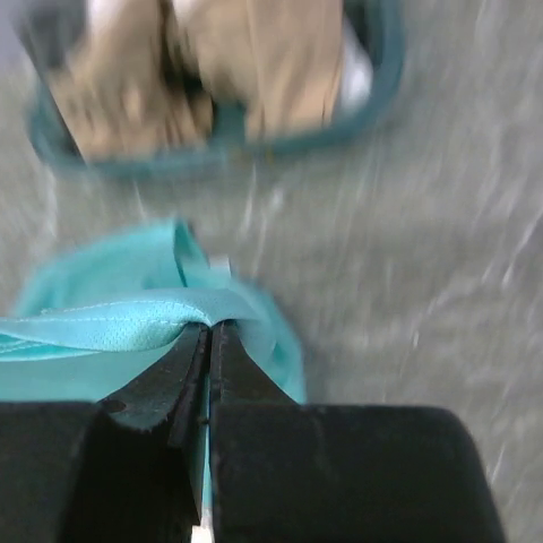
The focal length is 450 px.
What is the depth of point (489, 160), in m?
0.401
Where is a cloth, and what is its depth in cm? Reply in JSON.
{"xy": [118, 102], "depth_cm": 41.8}
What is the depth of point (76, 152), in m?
0.438
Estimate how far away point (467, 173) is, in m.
0.404
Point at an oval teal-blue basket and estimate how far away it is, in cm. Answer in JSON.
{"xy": [376, 19], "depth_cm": 39.0}
